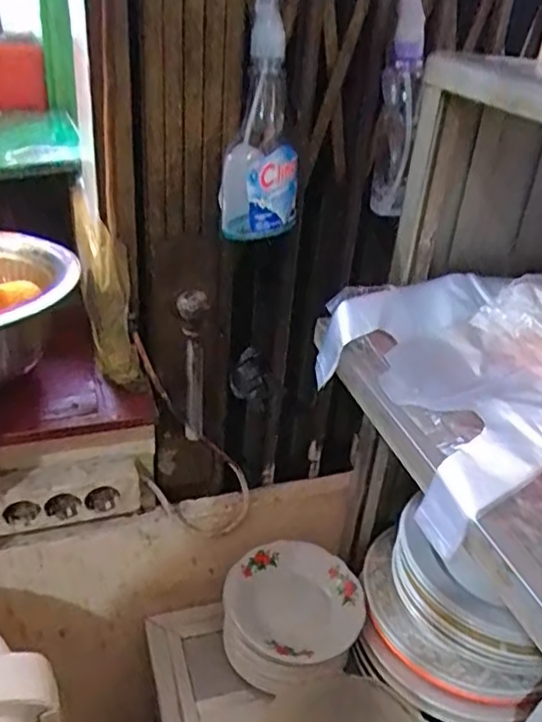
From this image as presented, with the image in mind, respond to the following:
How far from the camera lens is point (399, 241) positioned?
1.999 ft

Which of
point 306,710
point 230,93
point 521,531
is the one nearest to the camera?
point 521,531

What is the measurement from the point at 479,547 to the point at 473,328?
0.213 metres

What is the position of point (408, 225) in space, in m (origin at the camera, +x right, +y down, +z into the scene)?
(0.127, -0.125, 0.595)

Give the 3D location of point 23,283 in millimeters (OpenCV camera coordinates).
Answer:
(-265, -83, 697)

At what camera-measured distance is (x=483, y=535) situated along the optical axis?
405 millimetres

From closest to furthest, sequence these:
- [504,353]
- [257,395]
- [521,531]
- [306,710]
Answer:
[521,531]
[504,353]
[306,710]
[257,395]

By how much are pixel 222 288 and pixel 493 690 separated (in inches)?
19.74

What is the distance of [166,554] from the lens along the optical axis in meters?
0.786

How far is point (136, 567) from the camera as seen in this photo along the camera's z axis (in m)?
0.790

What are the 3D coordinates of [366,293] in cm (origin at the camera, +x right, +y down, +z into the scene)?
(8.7, -6.1, 59.0)

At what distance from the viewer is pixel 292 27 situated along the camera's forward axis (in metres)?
0.564

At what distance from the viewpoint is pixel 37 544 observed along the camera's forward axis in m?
0.726

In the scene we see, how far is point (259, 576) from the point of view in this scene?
2.452 feet

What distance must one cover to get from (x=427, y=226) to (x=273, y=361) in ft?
0.828

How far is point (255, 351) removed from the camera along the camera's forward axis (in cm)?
74.4

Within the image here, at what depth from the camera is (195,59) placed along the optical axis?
55.9 cm

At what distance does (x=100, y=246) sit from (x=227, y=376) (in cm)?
20.5

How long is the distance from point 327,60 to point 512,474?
16.17 inches

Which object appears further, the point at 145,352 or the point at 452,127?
the point at 145,352

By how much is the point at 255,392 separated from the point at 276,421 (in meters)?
0.062

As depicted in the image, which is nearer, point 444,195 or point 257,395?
point 444,195

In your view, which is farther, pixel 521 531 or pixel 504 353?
pixel 504 353
